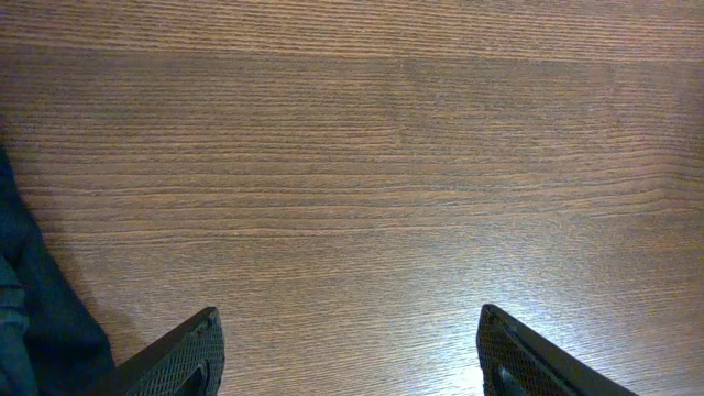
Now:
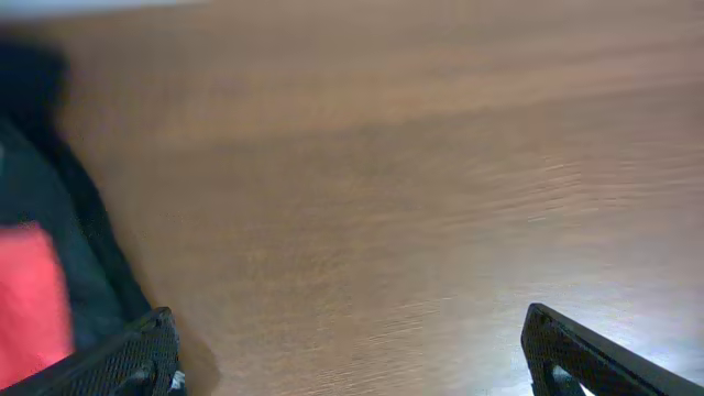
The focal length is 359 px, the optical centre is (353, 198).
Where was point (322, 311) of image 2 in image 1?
[331, 315]
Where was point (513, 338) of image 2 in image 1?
hidden
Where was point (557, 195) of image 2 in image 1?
[631, 189]
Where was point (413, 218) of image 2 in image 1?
[461, 200]
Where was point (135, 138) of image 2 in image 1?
[57, 28]
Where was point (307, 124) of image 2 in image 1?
[332, 49]
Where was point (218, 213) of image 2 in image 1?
[190, 166]
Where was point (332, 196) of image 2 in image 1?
[359, 158]
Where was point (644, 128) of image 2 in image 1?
out of view
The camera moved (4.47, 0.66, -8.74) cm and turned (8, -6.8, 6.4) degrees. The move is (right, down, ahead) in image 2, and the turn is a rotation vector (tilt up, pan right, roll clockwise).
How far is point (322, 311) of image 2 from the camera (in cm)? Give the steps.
In image 1: (331, 315)
Lens distortion: small
Corrected for the turn = (331, 315) rotated by (-8, 6.8, -6.4) degrees = (391, 373)
Disparity in x = 391 - 322 = 69 px
Pixels from centre = 391 - 353 = 38 px
Depth = (focal length * move right - pixels from centre * move ahead) / disparity = (359 * 4.47 - 38 * (-8.74)) / 69 = (1604.73 - (-332.12)) / 69 = 1936.85 / 69 = 28.1 cm
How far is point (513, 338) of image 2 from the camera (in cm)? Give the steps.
In image 1: hidden, so can't triangulate
Estimated depth ≈ 28.9 cm
